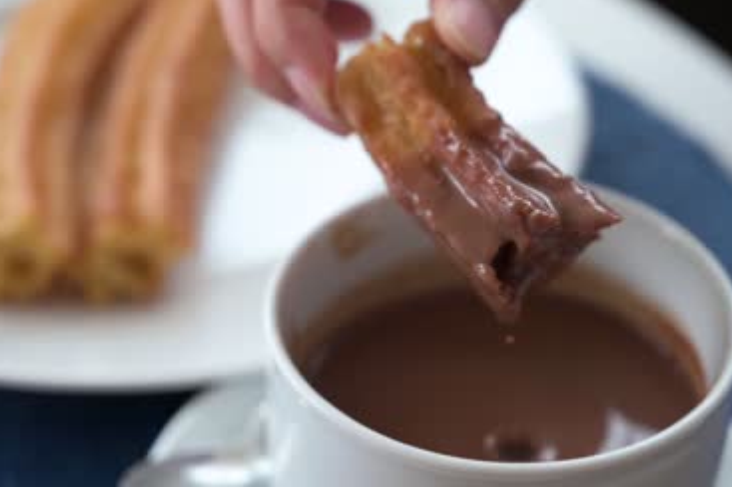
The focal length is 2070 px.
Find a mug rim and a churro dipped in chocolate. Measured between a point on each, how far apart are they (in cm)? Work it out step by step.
Mug rim: at (527, 468), depth ≈ 34.3 cm
Churro dipped in chocolate: at (465, 166), depth ≈ 36.9 cm
Difference in the image plane ≈ 5.2 cm
Depth difference = 36.9 - 34.3 = 2.6 cm
Distance = sqrt(difference in the image plane^2 + depth difference^2) = sqrt(5.2^2 + 2.6^2) = 5.8 cm
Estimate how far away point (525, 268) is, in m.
0.368
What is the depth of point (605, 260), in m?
0.420
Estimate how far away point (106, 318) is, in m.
0.508
